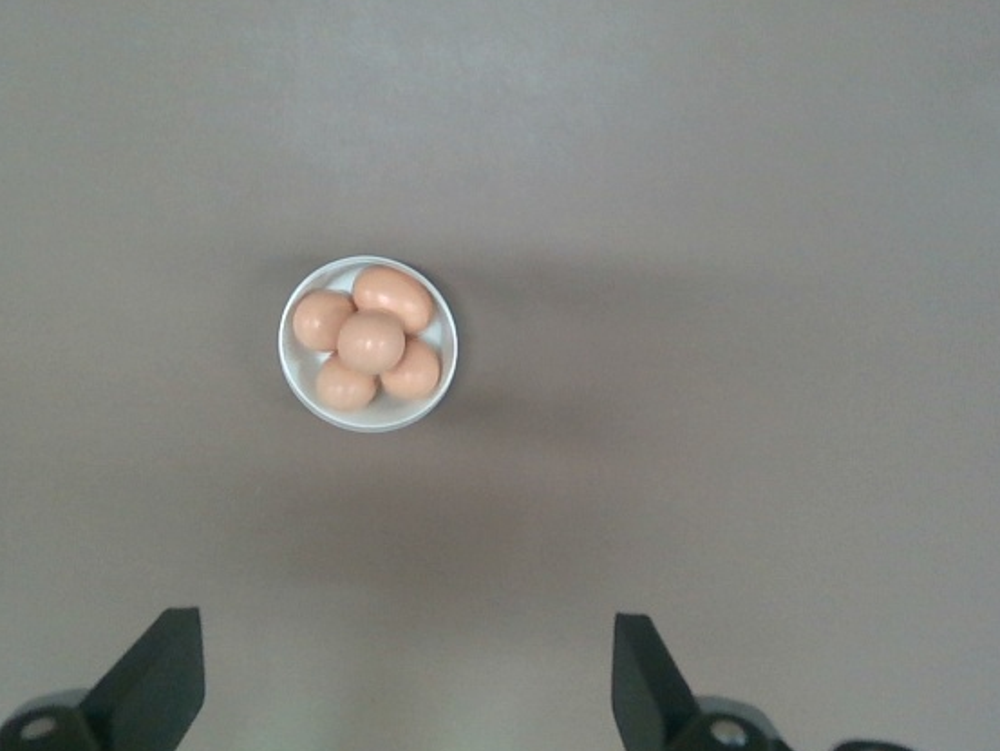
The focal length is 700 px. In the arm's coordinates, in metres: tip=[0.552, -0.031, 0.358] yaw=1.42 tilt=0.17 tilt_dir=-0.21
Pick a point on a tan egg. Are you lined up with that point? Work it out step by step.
Tan egg: pixel (380, 288)
Spot straight below the gripper: (443, 326)
Gap right in the picture ≈ -0.041 m
Gap up in the picture ≈ 0.028 m
Picture right, in the arm's axes = (cos(yaw), sin(yaw)) = (cos(1.42), sin(1.42)) = (0.150, 0.989)
Picture up, in the arm's axes = (-sin(yaw), cos(yaw)) = (-0.989, 0.150)
Move = gap right * picture right + gap up * picture up = -0.041 * (0.150, 0.989) + 0.028 * (-0.989, 0.150) = (-0.034, -0.036) m
New position = tip + move = (0.552, -0.031) + (-0.034, -0.036) = (0.518, -0.067) m
Distance to move = sqrt((-0.034)^2 + (-0.036)^2) = 0.050 m
Lined up (within 0.02 m)? 0.050 >= 0.02, so no
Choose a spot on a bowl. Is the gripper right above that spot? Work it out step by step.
Bowl: pixel (389, 415)
Spot straight below the gripper: (443, 326)
Gap right in the picture ≈ -0.038 m
Gap up in the picture ≈ -0.059 m
Picture right, in the arm's axes = (cos(yaw), sin(yaw)) = (cos(1.42), sin(1.42)) = (0.150, 0.989)
Picture up, in the arm's axes = (-sin(yaw), cos(yaw)) = (-0.989, 0.150)
Move = gap right * picture right + gap up * picture up = -0.038 * (0.150, 0.989) + (-0.059) * (-0.989, 0.150) = (0.053, -0.046) m
New position = tip + move = (0.552, -0.031) + (0.053, -0.046) = (0.605, -0.077) m
Distance to move = sqrt(0.053^2 + (-0.046)^2) = 0.070 m
Lined up (within 0.02 m)? 0.070 >= 0.02, so no
